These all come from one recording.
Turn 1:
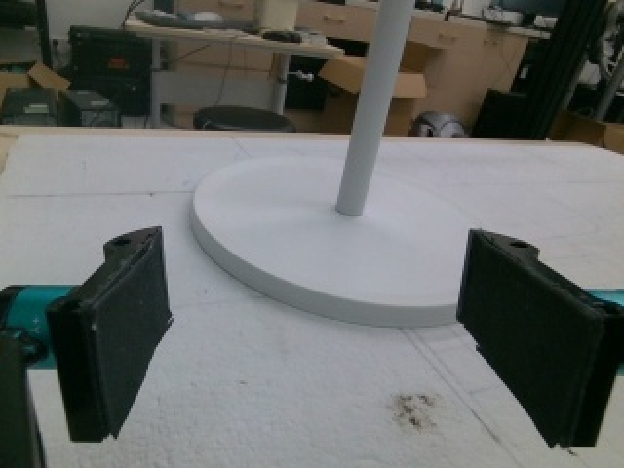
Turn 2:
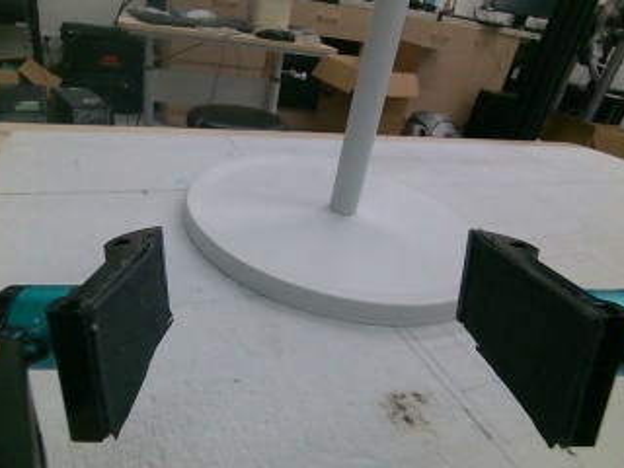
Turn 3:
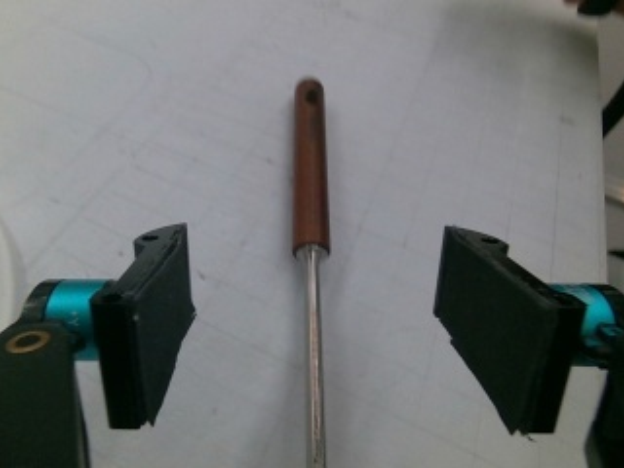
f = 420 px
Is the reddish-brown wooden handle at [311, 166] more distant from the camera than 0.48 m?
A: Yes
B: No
B
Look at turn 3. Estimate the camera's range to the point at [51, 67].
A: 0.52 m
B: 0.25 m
B
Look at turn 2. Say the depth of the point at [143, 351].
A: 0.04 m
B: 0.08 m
B
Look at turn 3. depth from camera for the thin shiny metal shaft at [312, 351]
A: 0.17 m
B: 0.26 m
A
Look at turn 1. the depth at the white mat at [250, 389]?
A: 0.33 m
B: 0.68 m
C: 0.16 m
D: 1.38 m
C
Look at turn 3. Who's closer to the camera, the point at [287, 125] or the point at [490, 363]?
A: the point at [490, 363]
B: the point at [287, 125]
A
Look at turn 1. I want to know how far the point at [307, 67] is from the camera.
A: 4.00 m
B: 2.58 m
B
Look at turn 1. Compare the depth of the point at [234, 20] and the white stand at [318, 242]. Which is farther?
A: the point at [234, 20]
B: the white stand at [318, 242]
A
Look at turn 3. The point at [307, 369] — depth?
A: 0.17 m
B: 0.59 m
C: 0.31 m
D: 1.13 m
A
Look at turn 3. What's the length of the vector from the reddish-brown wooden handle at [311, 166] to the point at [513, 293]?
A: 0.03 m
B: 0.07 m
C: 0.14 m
C
